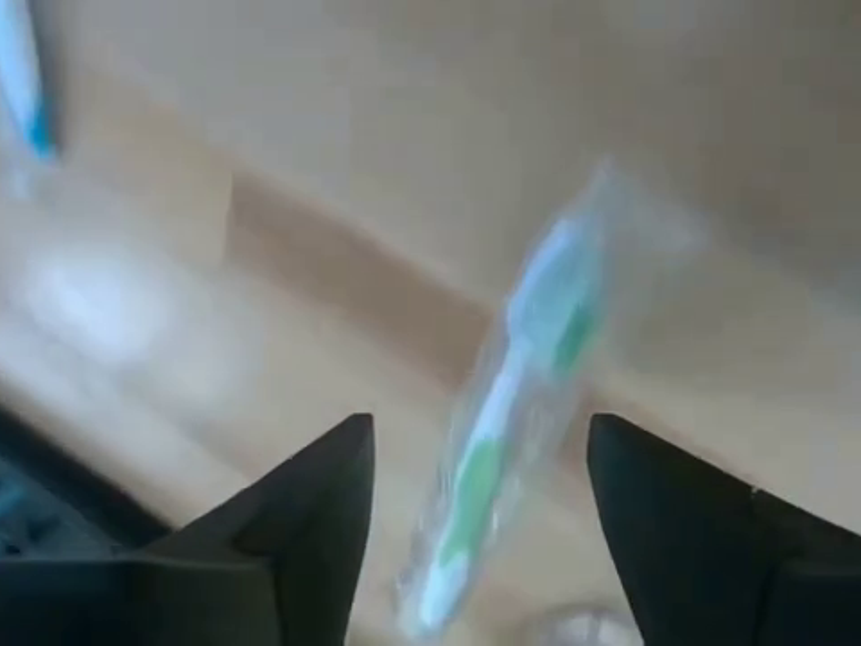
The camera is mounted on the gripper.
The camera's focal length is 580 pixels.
(1) How far forward must the end effector still travel before its fingertips come level with the toothbrush at (18, 74)? Report lengths in millimeters. Number only.
Solution: 65
(2) You're looking through the wrist camera. How would you move to aim straight at the toothbrush at (18, 74)? Report lengths in millimeters.
Solution: left by 119, up by 66
